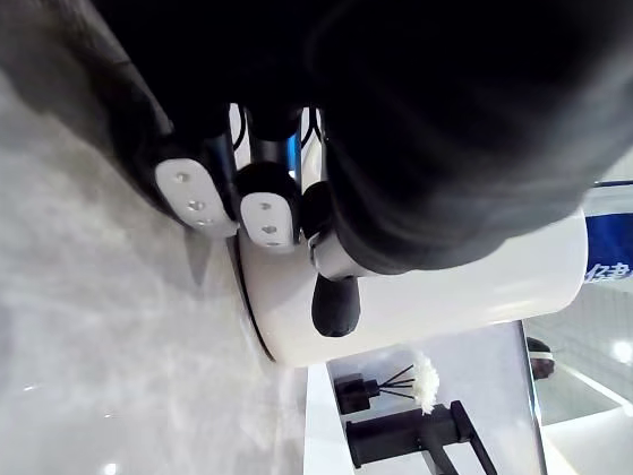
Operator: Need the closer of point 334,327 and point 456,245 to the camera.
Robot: point 456,245
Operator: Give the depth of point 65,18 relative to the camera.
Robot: 8.4 centimeters
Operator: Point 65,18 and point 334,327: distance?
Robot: 11.7 centimeters
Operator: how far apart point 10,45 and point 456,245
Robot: 9.6 centimeters
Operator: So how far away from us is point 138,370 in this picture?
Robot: 8.8 centimeters
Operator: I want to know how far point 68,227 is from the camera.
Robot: 7.5 centimeters
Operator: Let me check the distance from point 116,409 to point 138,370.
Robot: 1.1 centimeters
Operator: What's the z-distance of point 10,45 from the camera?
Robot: 6.9 centimeters
